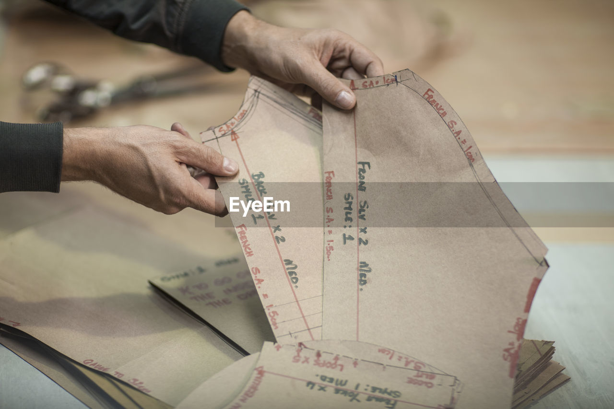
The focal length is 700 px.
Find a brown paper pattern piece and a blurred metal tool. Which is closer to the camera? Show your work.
Brown paper pattern piece: pixel (416, 247), depth ≈ 59.5 cm
Blurred metal tool: pixel (104, 91), depth ≈ 112.4 cm
Compare the depths: 59.5 < 112.4
Answer: brown paper pattern piece
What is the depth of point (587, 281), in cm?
75.5
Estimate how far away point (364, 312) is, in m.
0.59
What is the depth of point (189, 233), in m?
0.85
